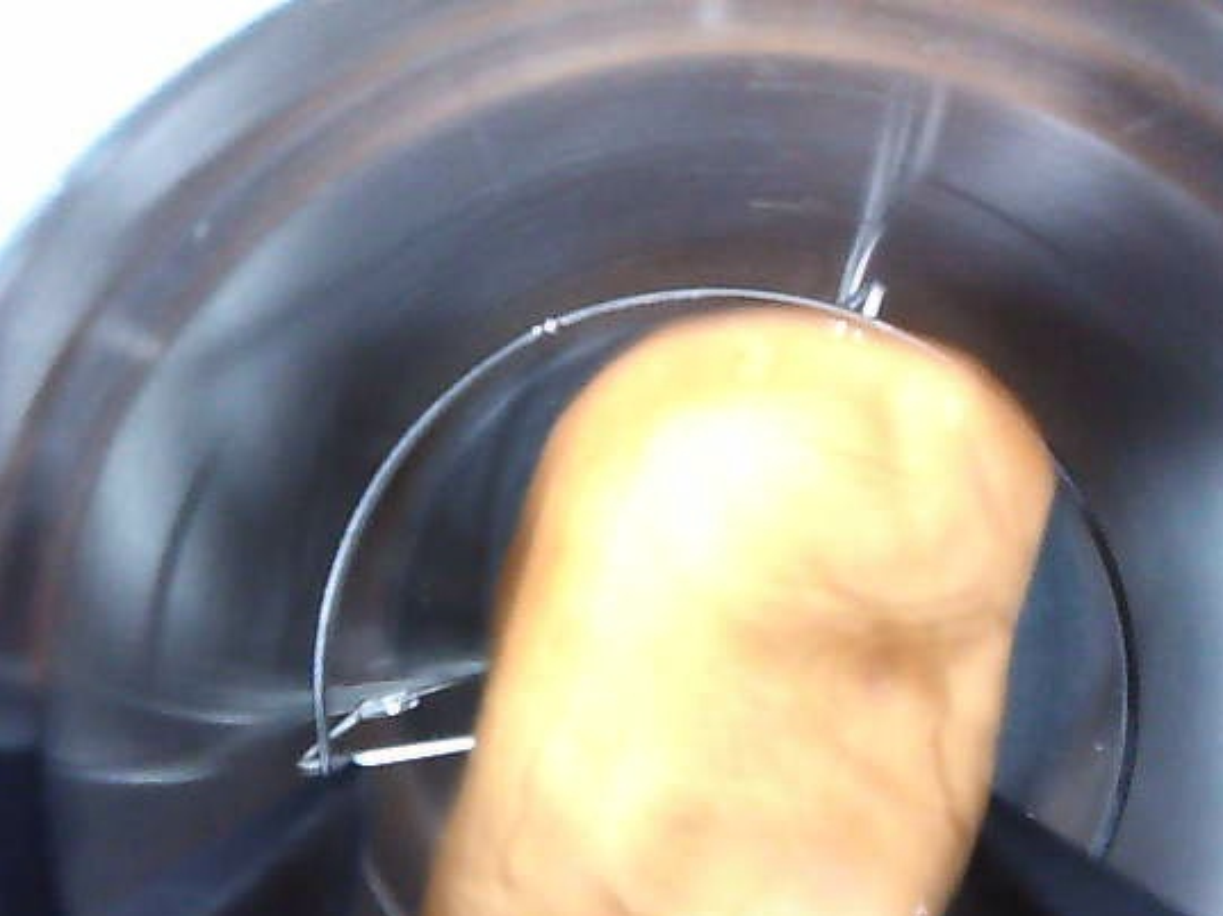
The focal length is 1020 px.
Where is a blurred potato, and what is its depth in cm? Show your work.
Location: (729, 705)
Endpoints: (493, 665), (988, 799)
Apparent size = √((988 − 493)² + (799 − 665)²) = 513 px
Real size ≈ 4.7 cm
Distance from the camera = focal length × real size ÷ apparent size = 1020 × 4.7 ÷ 513 = 9.3 cm
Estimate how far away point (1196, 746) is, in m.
0.147
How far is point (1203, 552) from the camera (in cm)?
14.5
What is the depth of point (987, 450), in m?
0.093
